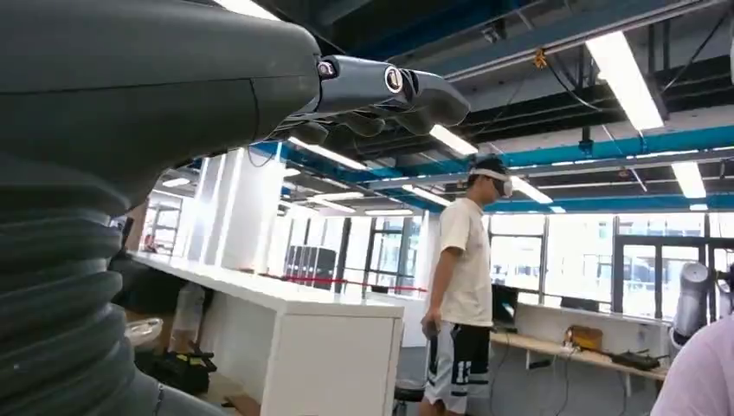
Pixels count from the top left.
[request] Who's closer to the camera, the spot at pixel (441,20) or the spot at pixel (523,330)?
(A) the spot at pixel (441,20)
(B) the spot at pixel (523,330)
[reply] (A) the spot at pixel (441,20)
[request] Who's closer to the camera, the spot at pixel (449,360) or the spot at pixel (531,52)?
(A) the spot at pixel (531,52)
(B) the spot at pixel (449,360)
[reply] (B) the spot at pixel (449,360)
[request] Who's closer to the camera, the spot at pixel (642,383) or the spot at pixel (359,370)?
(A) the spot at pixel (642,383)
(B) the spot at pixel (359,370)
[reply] (B) the spot at pixel (359,370)
